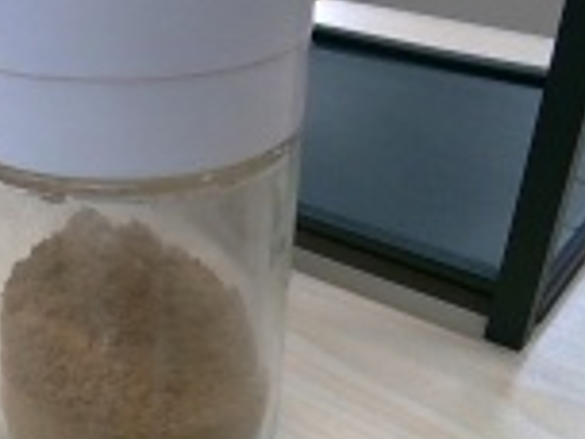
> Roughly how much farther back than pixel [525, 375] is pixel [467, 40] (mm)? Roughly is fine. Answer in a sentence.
Pixel [467, 40] sits deeper in the scene than pixel [525, 375], by 237 millimeters.
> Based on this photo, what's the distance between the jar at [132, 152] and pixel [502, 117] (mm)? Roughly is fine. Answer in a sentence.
Between the jar at [132, 152] and pixel [502, 117], the distance is 261 millimeters.
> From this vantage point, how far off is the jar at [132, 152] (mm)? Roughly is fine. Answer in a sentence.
Measured from the camera, the jar at [132, 152] is 123 millimeters away.
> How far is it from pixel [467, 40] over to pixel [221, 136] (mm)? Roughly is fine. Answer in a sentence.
The distance of pixel [467, 40] from pixel [221, 136] is about 361 millimeters.
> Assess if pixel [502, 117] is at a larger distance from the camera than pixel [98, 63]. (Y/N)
Y
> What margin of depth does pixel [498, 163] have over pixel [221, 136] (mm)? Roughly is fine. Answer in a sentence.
Subtracting the depth of pixel [221, 136] from that of pixel [498, 163] gives 194 millimeters.
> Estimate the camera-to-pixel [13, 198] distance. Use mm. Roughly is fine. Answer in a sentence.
The camera sees pixel [13, 198] at a depth of 129 millimeters.
